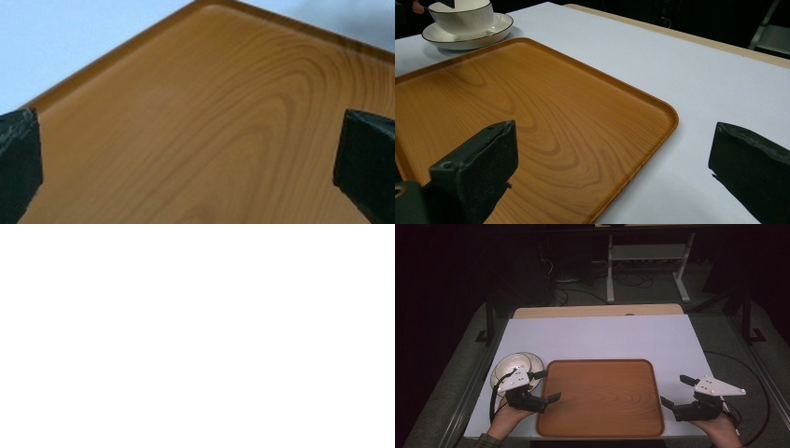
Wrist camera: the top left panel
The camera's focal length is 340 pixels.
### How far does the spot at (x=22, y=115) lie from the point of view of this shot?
About 8.2 cm.

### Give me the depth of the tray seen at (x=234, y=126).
Roughly 26.5 cm.

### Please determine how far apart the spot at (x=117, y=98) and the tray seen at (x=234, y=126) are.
Somewhere around 9.4 cm.

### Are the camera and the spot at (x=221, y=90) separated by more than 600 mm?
nope

